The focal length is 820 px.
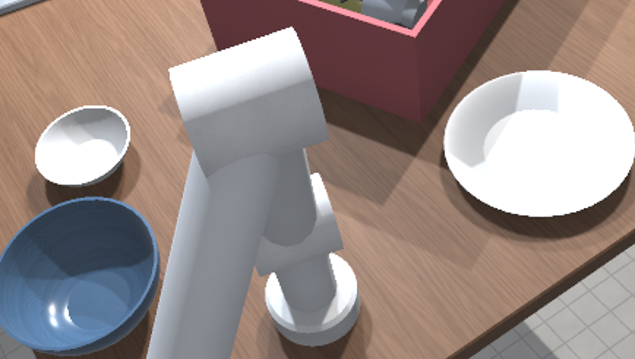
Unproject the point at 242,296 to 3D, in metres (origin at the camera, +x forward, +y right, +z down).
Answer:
(0.448, -0.041, 0.064)

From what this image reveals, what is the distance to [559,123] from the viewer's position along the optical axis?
0.802 m

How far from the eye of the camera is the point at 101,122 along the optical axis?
0.879 meters

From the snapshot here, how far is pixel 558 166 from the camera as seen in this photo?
774mm

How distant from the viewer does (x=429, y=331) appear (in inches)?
27.60

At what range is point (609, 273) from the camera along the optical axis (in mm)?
1603

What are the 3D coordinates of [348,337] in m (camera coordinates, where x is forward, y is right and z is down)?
(0.709, 0.027, 0.137)

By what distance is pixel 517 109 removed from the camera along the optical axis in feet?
2.685

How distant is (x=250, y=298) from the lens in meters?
0.746

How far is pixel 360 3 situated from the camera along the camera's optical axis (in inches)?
33.03

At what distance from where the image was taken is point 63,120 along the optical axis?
874 mm
